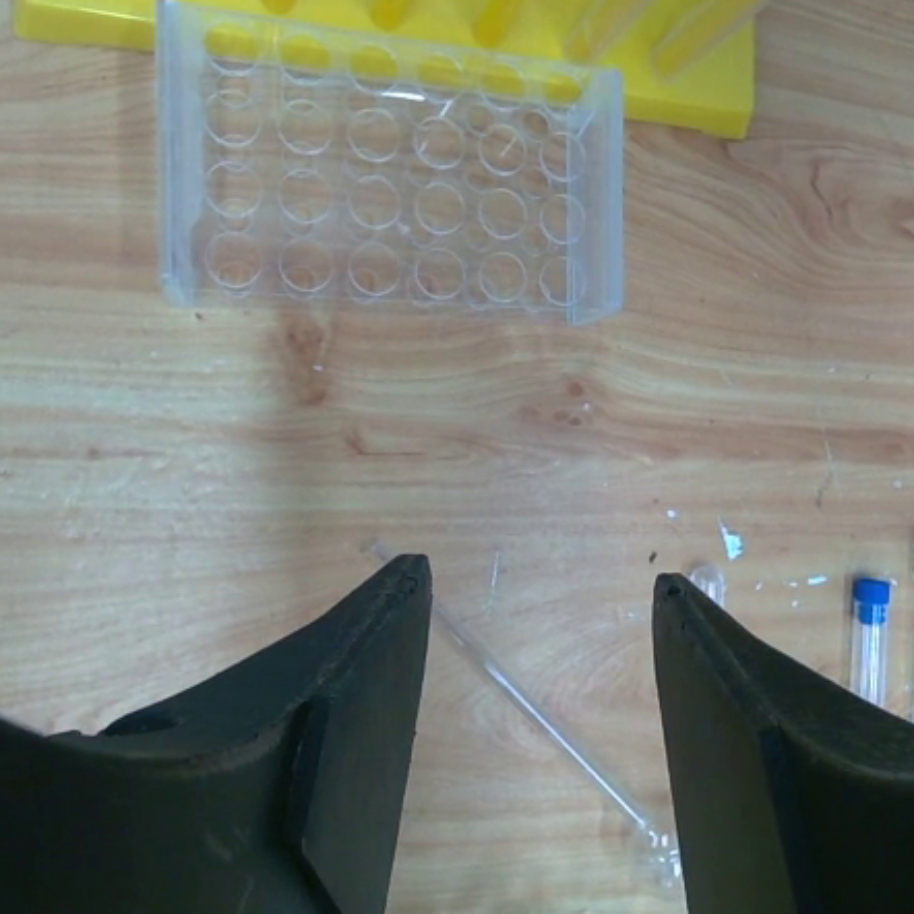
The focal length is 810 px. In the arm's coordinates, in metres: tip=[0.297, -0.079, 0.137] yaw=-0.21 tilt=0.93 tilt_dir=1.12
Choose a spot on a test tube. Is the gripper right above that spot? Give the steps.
Test tube: pixel (871, 596)
Where the gripper would land: (424, 540)
Gap right in the picture: about 0.176 m
Gap up in the picture: about -0.021 m
Picture right, in the arm's axes = (cos(yaw), sin(yaw)) = (cos(-0.21), sin(-0.21)) = (0.978, -0.208)
Picture up, in the arm's axes = (-sin(yaw), cos(yaw)) = (0.208, 0.978)
Move = gap right * picture right + gap up * picture up = 0.176 * (0.978, -0.208) + (-0.021) * (0.208, 0.978) = (0.168, -0.057) m
Target = tip + move = (0.297, -0.079) + (0.168, -0.057) = (0.465, -0.136) m
Length of the move = sqrt(0.168^2 + (-0.057)^2) = 0.177 m
Lined up (within 0.02 m)? 0.177 >= 0.02, so no
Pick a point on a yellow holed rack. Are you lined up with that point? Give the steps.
Yellow holed rack: pixel (582, 19)
Where the gripper would land: (424, 540)
Gap right in the picture: about 0.039 m
Gap up in the picture: about 0.165 m
Picture right, in the arm's axes = (cos(yaw), sin(yaw)) = (cos(-0.21), sin(-0.21)) = (0.978, -0.208)
Picture up, in the arm's axes = (-sin(yaw), cos(yaw)) = (0.208, 0.978)
Move = gap right * picture right + gap up * picture up = 0.039 * (0.978, -0.208) + 0.165 * (0.208, 0.978) = (0.072, 0.153) m
Target = tip + move = (0.297, -0.079) + (0.072, 0.153) = (0.369, 0.074) m
Length of the move = sqrt(0.072^2 + 0.153^2) = 0.169 m
Lined up (within 0.02 m)? 0.169 >= 0.02, so no
